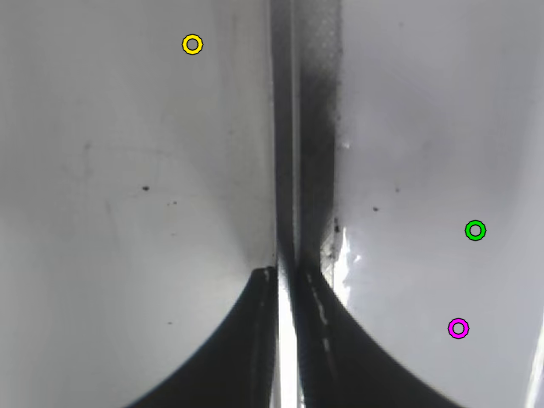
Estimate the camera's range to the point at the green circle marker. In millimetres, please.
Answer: Roughly 124 millimeters.
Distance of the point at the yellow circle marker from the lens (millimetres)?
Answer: Around 106 millimeters.
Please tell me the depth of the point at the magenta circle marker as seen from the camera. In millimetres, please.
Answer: Depth: 137 millimeters.
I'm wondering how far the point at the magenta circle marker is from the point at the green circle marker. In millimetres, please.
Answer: Roughly 35 millimeters in a straight line.
